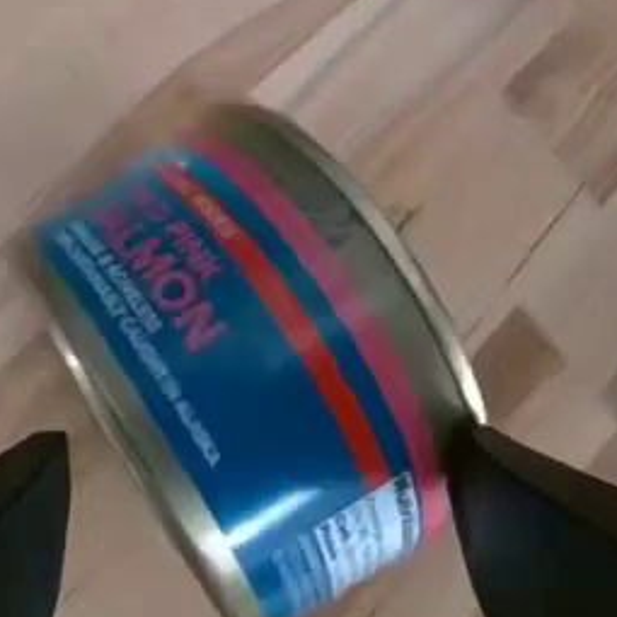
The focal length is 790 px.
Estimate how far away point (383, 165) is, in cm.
20.5
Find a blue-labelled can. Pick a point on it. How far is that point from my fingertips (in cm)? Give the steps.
Where the fingertips would meet: pixel (272, 459), depth ≈ 10.9 cm
Blue-labelled can: pixel (255, 335), depth ≈ 10.0 cm
Ahead = object depth − fingertip depth = 10.0 − 10.9 = -0.9 cm
Right of the fingertips ≈ -0.3 cm
Down from the fingertips ≈ -1.7 cm
Straight-line distance = √(ahead² + right² + down²) = √((-0.9)² + (-0.3)² + (-1.7)²) = 1.9 cm
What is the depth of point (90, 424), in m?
0.177
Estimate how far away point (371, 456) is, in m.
0.103
